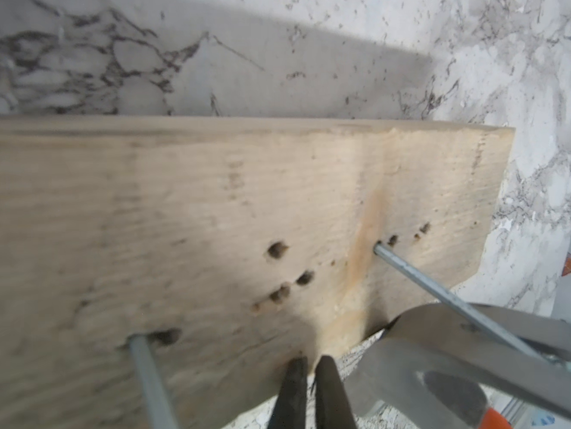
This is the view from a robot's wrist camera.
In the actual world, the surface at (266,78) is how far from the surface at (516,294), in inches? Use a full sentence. The distance separating the surface at (266,78) and the surface at (516,294) is roughly 14.5 inches.
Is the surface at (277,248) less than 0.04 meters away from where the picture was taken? Nope
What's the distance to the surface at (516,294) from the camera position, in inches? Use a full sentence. The surface at (516,294) appears at a camera distance of 12.4 inches.
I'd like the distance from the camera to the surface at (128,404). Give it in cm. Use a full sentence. The surface at (128,404) appears at a camera distance of 6.5 centimeters.
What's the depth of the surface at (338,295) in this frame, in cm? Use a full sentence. From where the picture was taken, the surface at (338,295) is about 9.2 centimeters away.
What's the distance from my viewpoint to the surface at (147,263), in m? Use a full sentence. From where the picture was taken, the surface at (147,263) is about 0.058 meters away.
